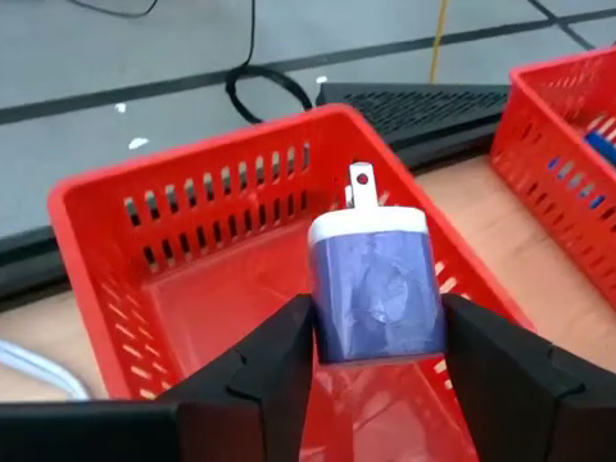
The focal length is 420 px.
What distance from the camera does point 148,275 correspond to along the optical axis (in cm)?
17.5

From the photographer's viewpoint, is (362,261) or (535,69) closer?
(362,261)

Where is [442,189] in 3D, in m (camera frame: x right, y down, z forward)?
(0.075, -0.023, 0.226)

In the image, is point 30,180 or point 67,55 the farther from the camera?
point 67,55

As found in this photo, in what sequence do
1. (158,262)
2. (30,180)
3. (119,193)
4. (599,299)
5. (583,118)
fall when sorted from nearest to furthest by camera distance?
(119,193) → (158,262) → (599,299) → (583,118) → (30,180)

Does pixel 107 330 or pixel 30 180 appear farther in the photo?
pixel 30 180

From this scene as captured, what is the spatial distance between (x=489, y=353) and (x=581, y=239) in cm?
16.6

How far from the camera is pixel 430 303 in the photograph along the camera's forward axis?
0.091 metres

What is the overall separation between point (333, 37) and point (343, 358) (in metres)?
1.754

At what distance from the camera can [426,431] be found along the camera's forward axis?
0.156 metres

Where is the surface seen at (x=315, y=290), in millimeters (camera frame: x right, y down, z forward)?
(2, 14, 99)

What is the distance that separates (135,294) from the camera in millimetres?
166

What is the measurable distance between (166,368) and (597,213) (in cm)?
20.2

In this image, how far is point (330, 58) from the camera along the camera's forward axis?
1.548m

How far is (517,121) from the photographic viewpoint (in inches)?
8.23

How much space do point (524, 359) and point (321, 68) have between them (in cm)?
156.1

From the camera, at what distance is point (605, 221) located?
0.611 feet

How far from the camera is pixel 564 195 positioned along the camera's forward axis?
202 millimetres

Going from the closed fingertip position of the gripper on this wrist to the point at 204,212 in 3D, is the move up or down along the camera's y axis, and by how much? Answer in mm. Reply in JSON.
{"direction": "up", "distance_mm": 28}

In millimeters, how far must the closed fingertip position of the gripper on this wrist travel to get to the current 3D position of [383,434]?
74

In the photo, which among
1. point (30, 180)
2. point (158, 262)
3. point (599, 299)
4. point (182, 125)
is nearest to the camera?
point (158, 262)

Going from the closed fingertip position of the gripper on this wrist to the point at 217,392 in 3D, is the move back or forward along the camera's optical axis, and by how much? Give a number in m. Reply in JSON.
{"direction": "back", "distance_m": 0.047}

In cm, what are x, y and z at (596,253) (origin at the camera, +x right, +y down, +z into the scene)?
(14.5, 1.1, 19.8)

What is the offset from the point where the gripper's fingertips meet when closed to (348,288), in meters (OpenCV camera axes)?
(-0.009, -0.008, -0.017)

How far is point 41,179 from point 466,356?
1346 millimetres

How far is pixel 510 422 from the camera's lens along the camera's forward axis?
6.9 centimetres

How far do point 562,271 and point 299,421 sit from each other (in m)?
0.178
